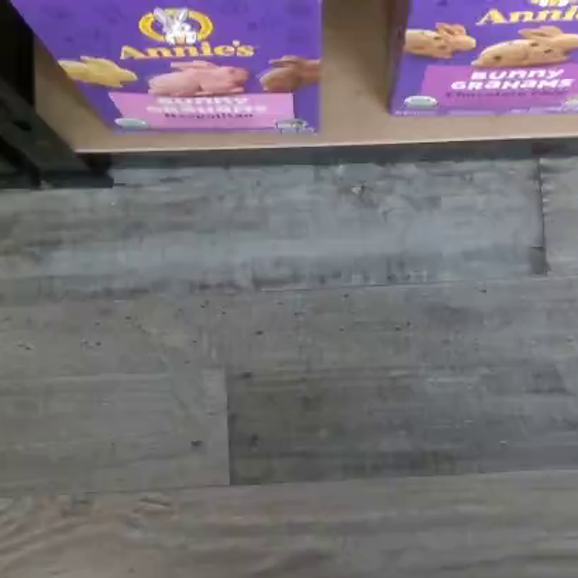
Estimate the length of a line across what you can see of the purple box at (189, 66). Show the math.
Actual span ~ 13.5 cm
Endpoints: (61, 66), (320, 66)
Apparent span = 320 - 61 = 259 px
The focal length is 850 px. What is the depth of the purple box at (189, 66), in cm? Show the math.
Depth = focal length * actual span / apparent span = 850 * 13.5 / 259 = 44.3 cm
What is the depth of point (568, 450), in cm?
61.5
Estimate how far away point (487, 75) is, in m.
0.50
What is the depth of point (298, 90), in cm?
48.4
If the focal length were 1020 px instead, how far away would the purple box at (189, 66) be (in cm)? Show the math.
Depth = focal length * actual span / apparent span = 1020 * 13.5 / 259 = 53.2 cm
